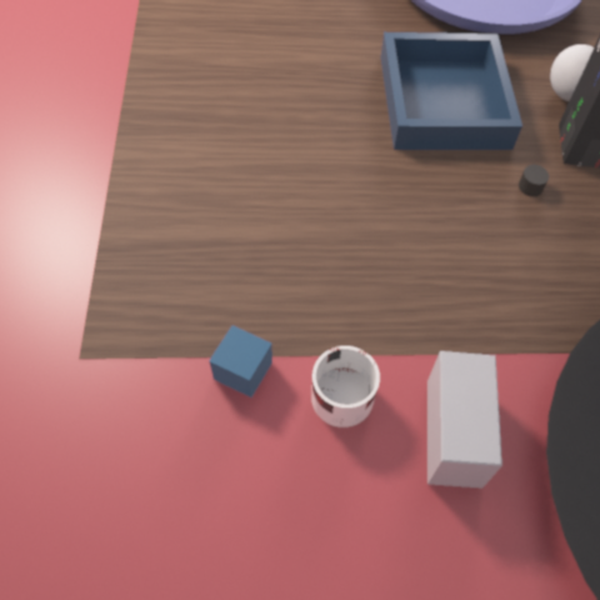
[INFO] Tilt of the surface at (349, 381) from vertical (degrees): 90
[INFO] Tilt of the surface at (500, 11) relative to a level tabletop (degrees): 0
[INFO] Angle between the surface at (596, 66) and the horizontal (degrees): 90
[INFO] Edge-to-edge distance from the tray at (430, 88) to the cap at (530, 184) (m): 0.03
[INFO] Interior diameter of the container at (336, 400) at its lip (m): 0.03
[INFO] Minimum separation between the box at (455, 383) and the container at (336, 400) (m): 0.03
